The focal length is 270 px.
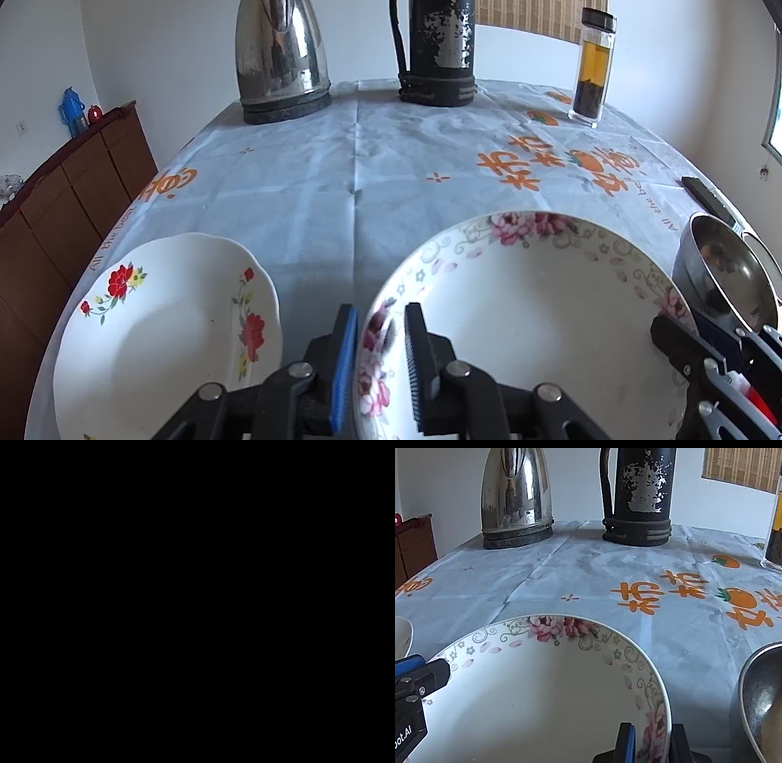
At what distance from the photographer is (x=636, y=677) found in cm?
14.2

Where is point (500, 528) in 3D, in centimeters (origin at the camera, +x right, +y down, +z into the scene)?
(-18.5, -16.2, 52.9)

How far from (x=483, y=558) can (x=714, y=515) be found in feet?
5.162

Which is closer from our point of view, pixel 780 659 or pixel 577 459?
pixel 780 659

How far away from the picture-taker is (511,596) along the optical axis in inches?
13.15

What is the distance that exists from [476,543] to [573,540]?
0.831 feet

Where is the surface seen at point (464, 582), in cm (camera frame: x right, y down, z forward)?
(-19.7, -4.4, 39.8)

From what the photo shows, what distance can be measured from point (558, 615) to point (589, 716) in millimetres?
77

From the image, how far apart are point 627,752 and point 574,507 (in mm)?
1830

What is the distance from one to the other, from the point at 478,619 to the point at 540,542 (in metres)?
0.292

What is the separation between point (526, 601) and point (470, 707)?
0.548 ft

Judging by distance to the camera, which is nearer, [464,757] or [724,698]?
[464,757]

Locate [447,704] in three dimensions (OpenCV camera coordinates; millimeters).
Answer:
(-103, 62, 165)

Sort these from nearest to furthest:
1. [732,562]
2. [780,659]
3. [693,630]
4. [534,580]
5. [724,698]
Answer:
[780,659], [724,698], [693,630], [534,580], [732,562]

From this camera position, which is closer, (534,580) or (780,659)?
(780,659)

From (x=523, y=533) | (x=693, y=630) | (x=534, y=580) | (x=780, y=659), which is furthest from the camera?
(x=523, y=533)

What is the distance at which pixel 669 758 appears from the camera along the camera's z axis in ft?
0.284

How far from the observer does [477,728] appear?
0.507 ft

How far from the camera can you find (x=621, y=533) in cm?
49.9

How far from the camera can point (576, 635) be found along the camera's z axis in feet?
0.609

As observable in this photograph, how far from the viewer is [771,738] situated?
11.6 centimetres

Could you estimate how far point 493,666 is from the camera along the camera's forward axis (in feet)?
0.625

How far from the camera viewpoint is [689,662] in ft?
0.688
